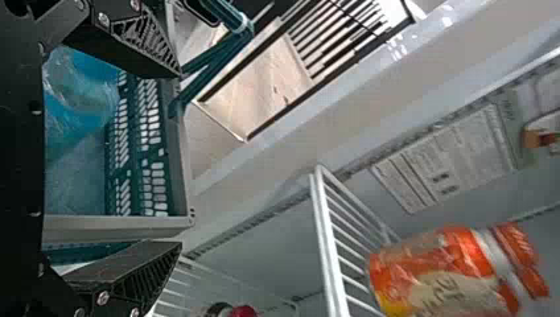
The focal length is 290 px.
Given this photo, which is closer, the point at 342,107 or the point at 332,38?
the point at 342,107

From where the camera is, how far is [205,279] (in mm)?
473

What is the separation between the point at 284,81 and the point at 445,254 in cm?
227.4

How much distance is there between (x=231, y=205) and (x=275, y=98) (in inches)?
65.75

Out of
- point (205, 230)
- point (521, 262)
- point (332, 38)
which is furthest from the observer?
point (332, 38)

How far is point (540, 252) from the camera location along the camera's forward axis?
420mm

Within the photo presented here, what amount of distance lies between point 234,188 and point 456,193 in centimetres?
29.8

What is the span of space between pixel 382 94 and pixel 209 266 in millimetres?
394

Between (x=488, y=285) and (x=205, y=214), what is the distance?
0.32 m

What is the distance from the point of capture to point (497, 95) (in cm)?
28.1

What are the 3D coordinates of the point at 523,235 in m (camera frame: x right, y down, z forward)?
(0.191, 0.063, 0.227)

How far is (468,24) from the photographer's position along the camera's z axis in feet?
0.77

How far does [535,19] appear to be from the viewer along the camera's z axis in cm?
23.3

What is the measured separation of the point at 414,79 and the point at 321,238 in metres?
0.17

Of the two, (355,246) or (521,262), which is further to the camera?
(355,246)

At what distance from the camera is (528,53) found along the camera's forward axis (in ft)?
0.83

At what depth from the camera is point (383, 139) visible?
31.4cm

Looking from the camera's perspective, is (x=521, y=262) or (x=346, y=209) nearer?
(x=521, y=262)

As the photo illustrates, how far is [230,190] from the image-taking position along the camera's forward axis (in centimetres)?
36.0

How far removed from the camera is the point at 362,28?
3.30 m

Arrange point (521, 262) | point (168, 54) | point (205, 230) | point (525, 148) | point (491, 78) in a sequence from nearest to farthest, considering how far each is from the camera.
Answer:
point (168, 54) → point (521, 262) → point (491, 78) → point (525, 148) → point (205, 230)

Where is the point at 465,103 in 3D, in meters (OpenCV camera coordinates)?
(0.182, -0.054, 0.287)

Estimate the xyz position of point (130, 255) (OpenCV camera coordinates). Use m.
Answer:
(-0.078, 0.050, 0.144)
